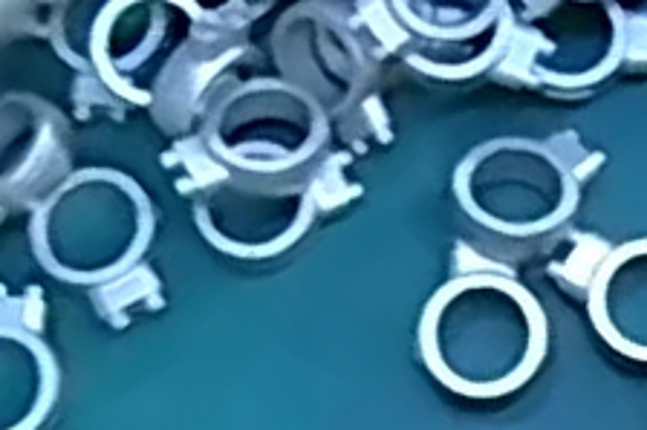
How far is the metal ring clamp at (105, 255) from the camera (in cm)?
34.6
